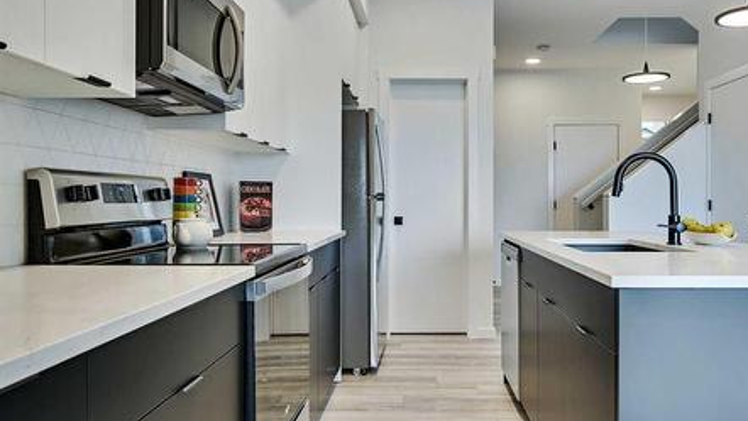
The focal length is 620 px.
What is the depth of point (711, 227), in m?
2.463
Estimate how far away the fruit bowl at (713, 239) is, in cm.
243.0
